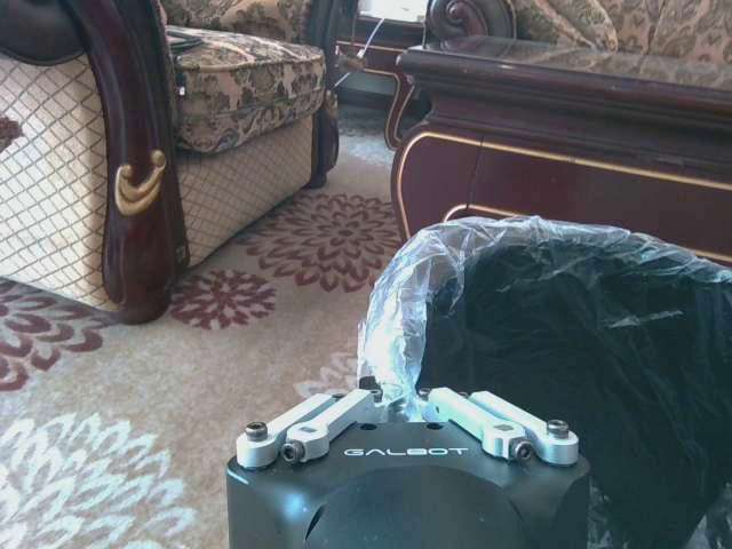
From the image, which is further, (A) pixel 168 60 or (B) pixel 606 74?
(A) pixel 168 60

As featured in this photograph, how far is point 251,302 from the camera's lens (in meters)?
0.93

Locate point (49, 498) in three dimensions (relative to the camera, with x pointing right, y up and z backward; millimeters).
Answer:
(-389, -267, -547)

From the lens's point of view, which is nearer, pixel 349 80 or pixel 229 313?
pixel 229 313

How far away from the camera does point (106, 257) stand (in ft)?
2.35

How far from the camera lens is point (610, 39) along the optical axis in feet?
5.25

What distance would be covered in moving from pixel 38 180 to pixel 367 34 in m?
1.41

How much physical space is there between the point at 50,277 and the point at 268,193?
1.819 ft

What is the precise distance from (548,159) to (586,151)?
45 mm

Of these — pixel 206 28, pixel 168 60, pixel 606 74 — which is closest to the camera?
pixel 606 74

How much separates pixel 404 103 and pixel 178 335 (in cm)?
142.9

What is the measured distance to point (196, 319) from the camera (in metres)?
0.87

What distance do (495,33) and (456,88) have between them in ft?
3.99

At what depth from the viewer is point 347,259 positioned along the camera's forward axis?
3.685 ft

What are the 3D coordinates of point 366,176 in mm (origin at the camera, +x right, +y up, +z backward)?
(-4, 380, -1648)

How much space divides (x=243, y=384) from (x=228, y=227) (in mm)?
431

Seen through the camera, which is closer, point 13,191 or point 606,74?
point 606,74

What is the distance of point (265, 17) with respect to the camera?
1.15 m

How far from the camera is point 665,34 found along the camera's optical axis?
1.85 meters

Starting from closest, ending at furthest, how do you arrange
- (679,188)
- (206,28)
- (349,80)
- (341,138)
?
(679,188), (206,28), (341,138), (349,80)

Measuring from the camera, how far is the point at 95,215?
2.268 feet

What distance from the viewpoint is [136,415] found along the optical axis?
26.04 inches

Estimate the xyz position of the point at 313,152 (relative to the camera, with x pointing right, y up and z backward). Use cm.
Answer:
(-16.5, 39.2, -138.2)
